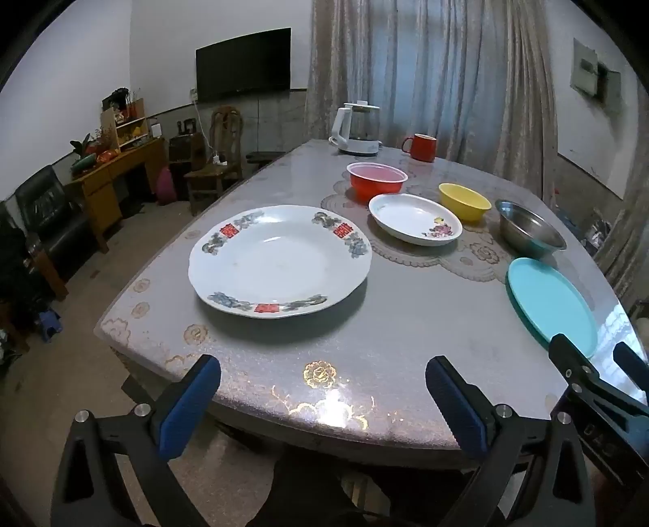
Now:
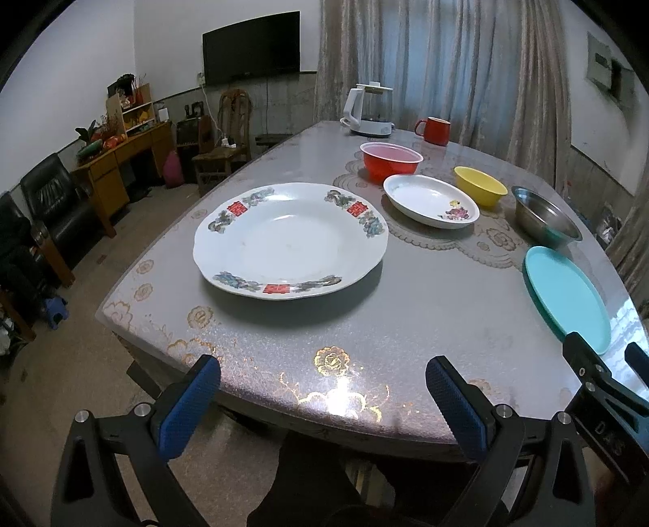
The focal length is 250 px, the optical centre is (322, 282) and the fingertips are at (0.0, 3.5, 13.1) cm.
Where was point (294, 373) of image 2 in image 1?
[285, 386]
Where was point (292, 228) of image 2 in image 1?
[281, 249]
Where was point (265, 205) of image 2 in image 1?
[256, 227]
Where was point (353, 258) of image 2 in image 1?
[339, 278]
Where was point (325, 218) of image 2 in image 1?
[312, 239]
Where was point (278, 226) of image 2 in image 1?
[267, 248]
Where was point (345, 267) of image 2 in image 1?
[331, 286]
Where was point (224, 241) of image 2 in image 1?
[217, 262]
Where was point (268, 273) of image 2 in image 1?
[260, 293]
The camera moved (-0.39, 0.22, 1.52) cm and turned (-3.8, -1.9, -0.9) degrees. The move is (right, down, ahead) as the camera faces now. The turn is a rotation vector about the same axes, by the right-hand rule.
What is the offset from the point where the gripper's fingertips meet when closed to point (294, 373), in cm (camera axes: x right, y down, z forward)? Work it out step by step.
In image 1: (285, 386)
Lens distortion: small
With the camera's turn undone = (285, 386) rotated by (3.8, 1.9, 0.9) degrees = (293, 366)
Disparity in y = 366 - 373 = -7 px, too small to triangulate
Depth by eye: about 18.2 cm
Right of the camera: about -2.2 cm
Down from the camera: about 7.0 cm
From the fingertips = (right, down, depth) - fingertips = (-2.2, 7.0, 18.2) - (0.0, 3.5, 13.1) = (-2.2, 3.5, 5.1) cm
If I closed now, would that point be between the fingertips? no
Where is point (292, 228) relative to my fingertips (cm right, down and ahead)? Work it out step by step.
In image 1: (281, 249)
Lens distortion: small
With the camera's turn undone = (281, 249) rotated by (3.8, 1.9, 0.9) degrees = (290, 232)
Disparity in y = 232 - 228 = 4 px, too small to triangulate
Depth by eye: about 29.9 cm
Right of the camera: about -3.7 cm
Down from the camera: about -6.6 cm
From the fingertips = (right, down, depth) - fingertips = (-3.7, -6.6, 29.9) - (0.0, 3.5, 13.1) = (-3.7, -10.1, 16.8) cm
If I closed now, would that point be between the fingertips? no
